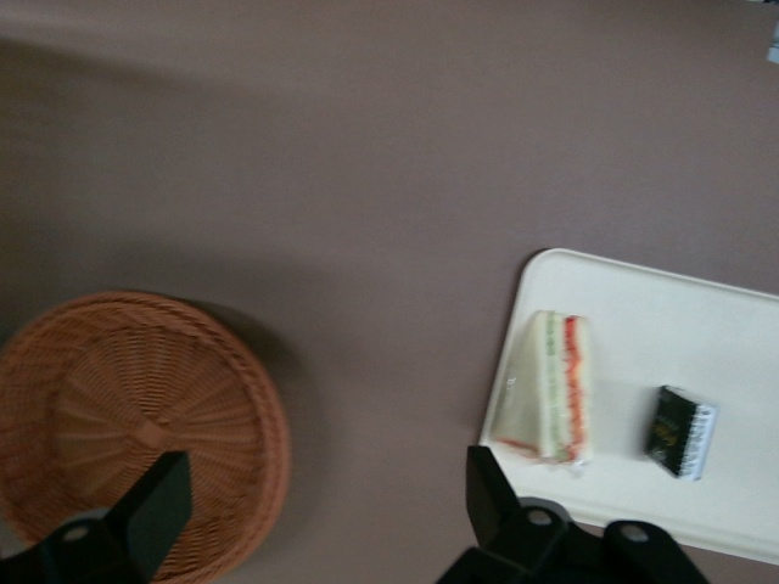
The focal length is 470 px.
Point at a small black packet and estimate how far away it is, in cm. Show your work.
Location: (679, 430)
Opposite edges: (668, 471), (690, 398)
Size in pixels = sqrt((690 - 668)^2 + (471 - 398)^2) = 76 px
Physical size: about 7.3 cm
Distance = focal length * physical size / size in pixels = 470 * 7.3 / 76 = 45.1 cm
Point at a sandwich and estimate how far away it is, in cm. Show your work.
Location: (555, 387)
Opposite edges: (536, 459), (572, 315)
Size in pixels = sqrt((572 - 536)^2 + (459 - 315)^2) = 148 px
Physical size: about 14.5 cm
Distance = focal length * physical size / size in pixels = 470 * 14.5 / 148 = 46.0 cm
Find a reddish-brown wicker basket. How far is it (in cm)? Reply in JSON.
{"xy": [121, 420], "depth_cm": 47.1}
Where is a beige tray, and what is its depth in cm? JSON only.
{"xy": [730, 327], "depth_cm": 45.9}
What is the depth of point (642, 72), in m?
0.44
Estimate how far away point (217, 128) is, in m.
0.45
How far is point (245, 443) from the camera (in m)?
0.47
